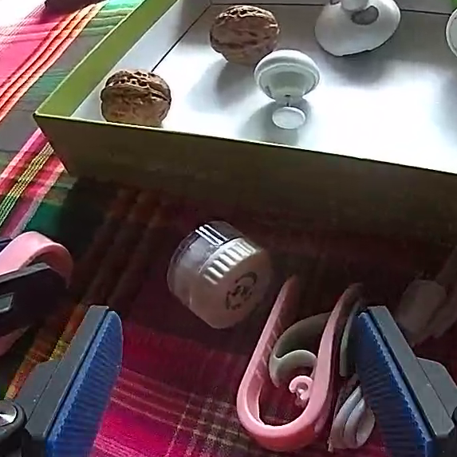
The true width of the walnut at 243,34 is 3.1cm.
The true width of the small jar at 221,276 is 2.9cm.
